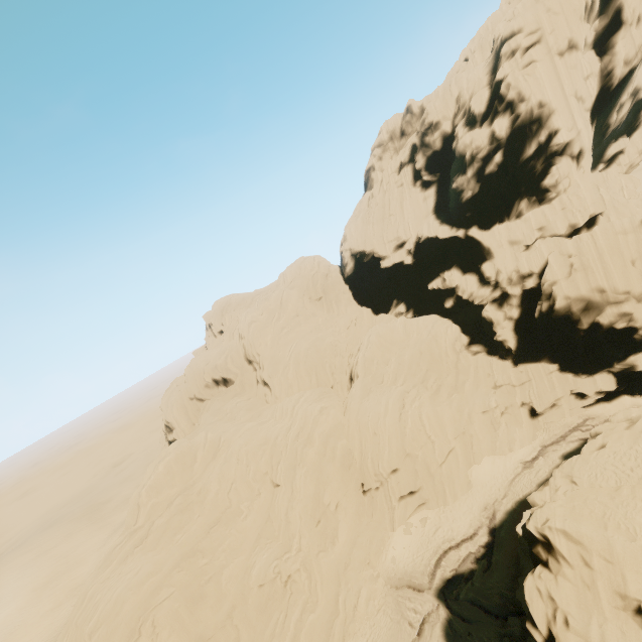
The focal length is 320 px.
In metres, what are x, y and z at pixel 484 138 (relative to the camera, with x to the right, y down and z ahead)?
(16.81, -18.81, 33.37)

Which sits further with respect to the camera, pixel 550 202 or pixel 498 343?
pixel 498 343

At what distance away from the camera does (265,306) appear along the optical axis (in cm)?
5254

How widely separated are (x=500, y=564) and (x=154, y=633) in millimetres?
25487

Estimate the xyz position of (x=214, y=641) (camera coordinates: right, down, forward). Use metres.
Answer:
(-8.00, 23.94, 24.01)

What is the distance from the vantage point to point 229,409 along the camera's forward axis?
142 ft

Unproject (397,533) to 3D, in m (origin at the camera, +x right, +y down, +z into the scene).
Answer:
(7.06, 19.71, 29.85)

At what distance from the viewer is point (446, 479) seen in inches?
1248

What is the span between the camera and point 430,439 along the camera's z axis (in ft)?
106

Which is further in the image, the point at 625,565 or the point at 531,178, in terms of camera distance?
the point at 531,178

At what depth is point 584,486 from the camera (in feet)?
65.0

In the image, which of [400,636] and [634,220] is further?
[634,220]

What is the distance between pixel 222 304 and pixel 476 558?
5356 centimetres

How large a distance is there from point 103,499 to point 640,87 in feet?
348

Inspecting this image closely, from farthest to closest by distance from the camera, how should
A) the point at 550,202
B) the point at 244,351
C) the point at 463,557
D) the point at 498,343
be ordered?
the point at 244,351, the point at 498,343, the point at 550,202, the point at 463,557

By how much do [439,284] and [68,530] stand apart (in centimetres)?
7540

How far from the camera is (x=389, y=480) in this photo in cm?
3138

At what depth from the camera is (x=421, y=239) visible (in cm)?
4265

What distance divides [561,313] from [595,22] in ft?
88.2

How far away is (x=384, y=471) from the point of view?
102 ft

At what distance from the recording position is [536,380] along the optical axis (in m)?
34.4

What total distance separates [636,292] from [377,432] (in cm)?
2614

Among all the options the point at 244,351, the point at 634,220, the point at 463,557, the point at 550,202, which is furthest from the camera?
the point at 244,351
